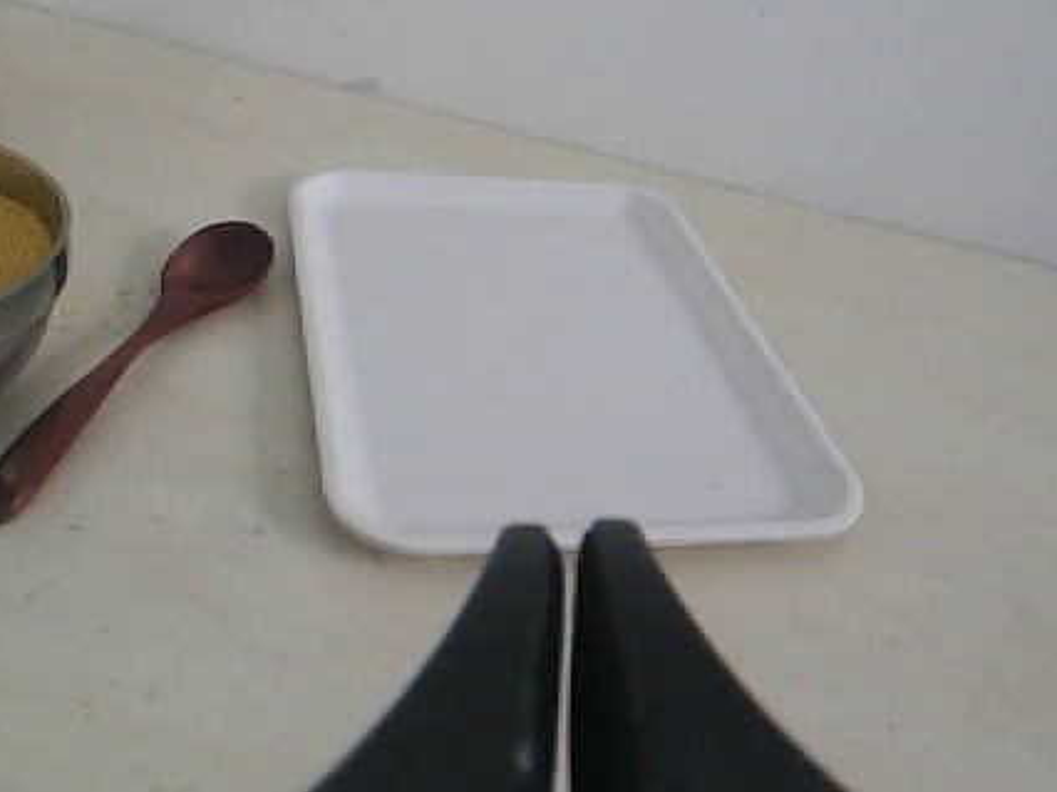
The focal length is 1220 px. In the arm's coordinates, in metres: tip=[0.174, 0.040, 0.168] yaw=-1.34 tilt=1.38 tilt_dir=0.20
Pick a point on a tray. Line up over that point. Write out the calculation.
Tray: at (532, 348)
Where the gripper would land: below the image
Gap right in the image: about 0.015 m
Gap up in the image: about 0.336 m
Image right, in the arm's axes = (cos(yaw), sin(yaw)) = (cos(-1.34), sin(-1.34)) = (0.229, -0.973)
Image up, in the arm's axes = (-sin(yaw), cos(yaw)) = (0.973, 0.229)
Move = gap right * image right + gap up * image up = 0.015 * (0.229, -0.973) + 0.336 * (0.973, 0.229) = (0.330, 0.062) m
New position = tip + move = (0.174, 0.040) + (0.330, 0.062) = (0.504, 0.102) m
Distance to move = sqrt(0.330^2 + 0.062^2) = 0.336 m
Lined up to begin with (within 0.02 m)? 0.336 >= 0.02, so no
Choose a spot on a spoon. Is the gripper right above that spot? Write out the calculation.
Spoon: at (224, 259)
Where the gripper would land: below the image
Gap right in the image: about -0.115 m
Gap up in the image: about 0.353 m
Image right, in the arm's axes = (cos(yaw), sin(yaw)) = (cos(-1.34), sin(-1.34)) = (0.229, -0.973)
Image up, in the arm's axes = (-sin(yaw), cos(yaw)) = (0.973, 0.229)
Move = gap right * image right + gap up * image up = -0.115 * (0.229, -0.973) + 0.353 * (0.973, 0.229) = (0.317, 0.193) m
New position = tip + move = (0.174, 0.040) + (0.317, 0.193) = (0.491, 0.233) m
Distance to move = sqrt(0.317^2 + 0.193^2) = 0.371 m
Lined up (within 0.02 m)? 0.371 >= 0.02, so no
